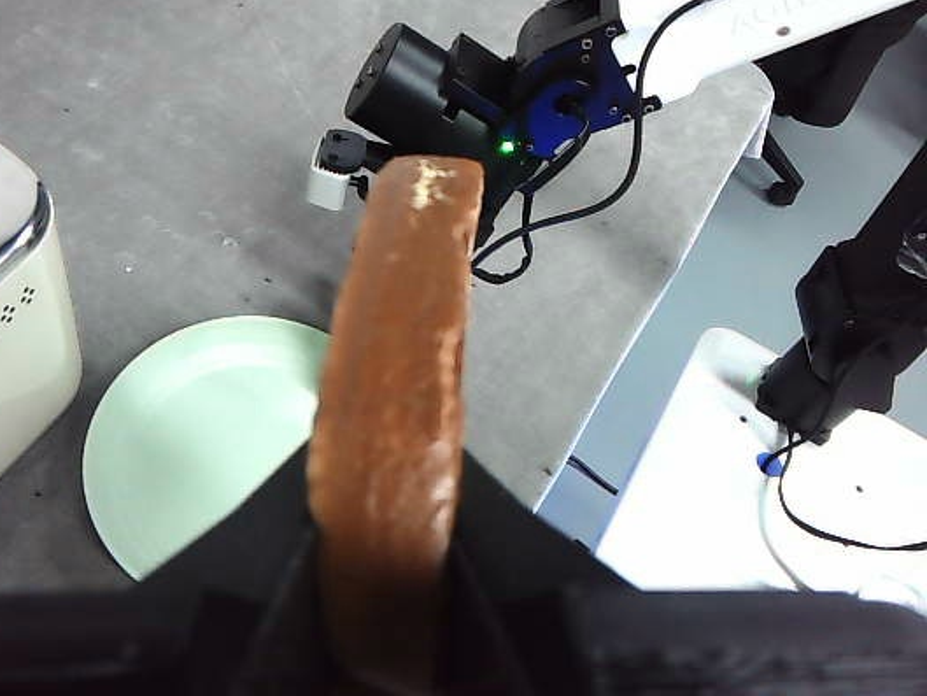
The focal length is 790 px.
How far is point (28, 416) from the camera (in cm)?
46.1
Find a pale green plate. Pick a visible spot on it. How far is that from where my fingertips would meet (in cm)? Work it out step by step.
Where the fingertips would meet: pixel (378, 437), depth ≈ 13.3 cm
Pale green plate: pixel (212, 405), depth ≈ 53.1 cm
Forward = object depth − fingertip depth = 53.1 − 13.3 = 39.8 cm
Right of the fingertips ≈ -11.1 cm
Down from the fingertips ≈ 6.0 cm
Straight-line distance = √(forward² + right² + down²) = √(39.8² + (-11.1)² + 6.0²) = 41.8 cm
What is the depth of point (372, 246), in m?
0.104
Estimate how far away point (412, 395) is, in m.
0.088
